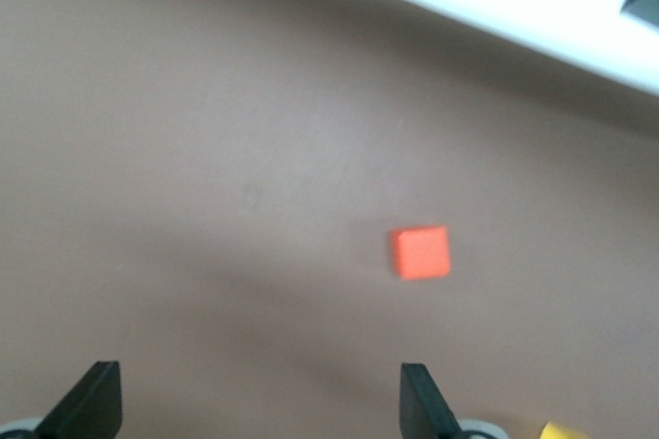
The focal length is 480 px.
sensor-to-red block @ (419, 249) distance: 509 millimetres
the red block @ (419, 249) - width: 59 millimetres
